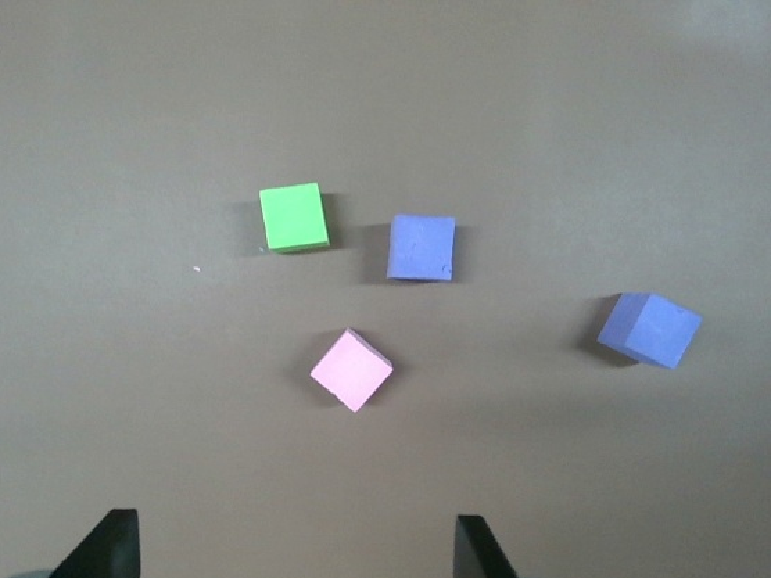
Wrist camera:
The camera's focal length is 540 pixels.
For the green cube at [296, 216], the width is 6.1 centimeters.
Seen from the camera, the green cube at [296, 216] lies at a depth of 53.7 centimeters.
